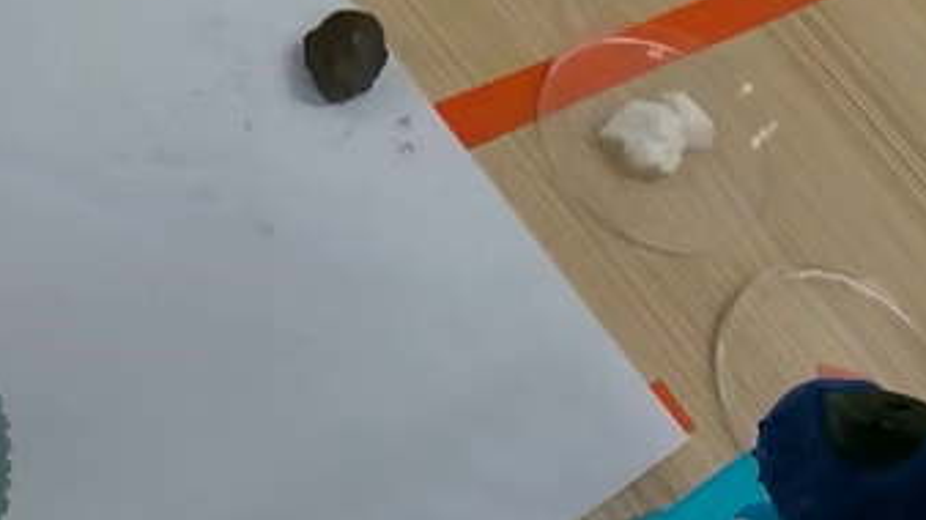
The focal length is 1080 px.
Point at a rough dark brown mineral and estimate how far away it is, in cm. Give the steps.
Pixel: (346, 50)
Opposite edges: (309, 75), (381, 34)
Size in pixels = sqrt((381 - 309)**2 + (75 - 34)**2) = 83 px
True size ~ 2.5 cm
Depth = focal length * true size / size in pixels = 1080 * 2.5 / 83 = 32.5 cm
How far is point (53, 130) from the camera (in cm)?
30.2
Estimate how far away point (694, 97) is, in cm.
39.2
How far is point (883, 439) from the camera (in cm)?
9.9
